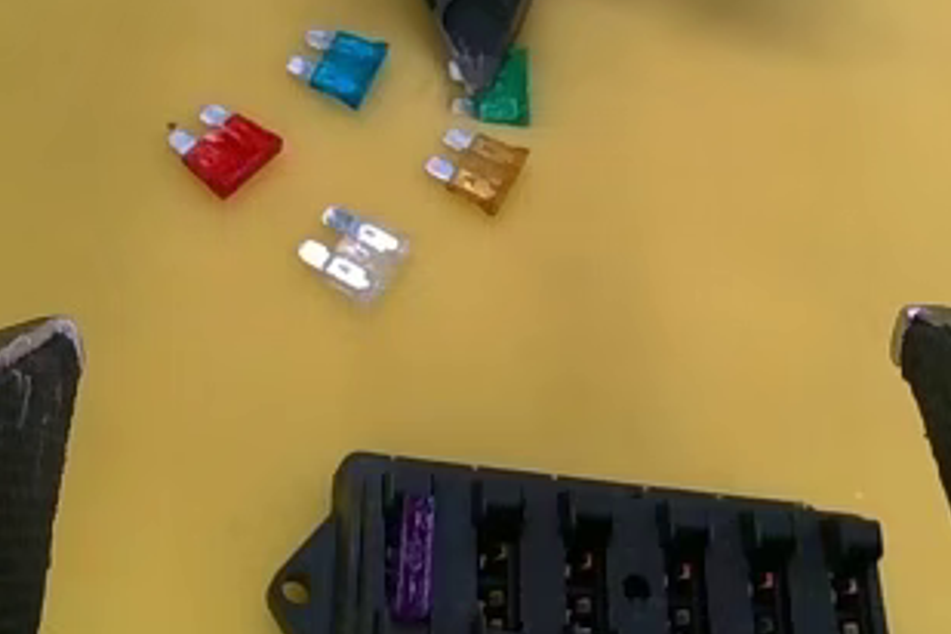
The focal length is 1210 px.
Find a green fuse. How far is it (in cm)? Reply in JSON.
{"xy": [503, 100], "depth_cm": 27.0}
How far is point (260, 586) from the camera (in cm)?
20.5
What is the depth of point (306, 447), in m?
0.221
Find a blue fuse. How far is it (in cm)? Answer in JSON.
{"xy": [346, 60], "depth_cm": 26.5}
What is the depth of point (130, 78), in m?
0.254
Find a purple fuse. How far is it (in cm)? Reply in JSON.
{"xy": [417, 515], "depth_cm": 19.2}
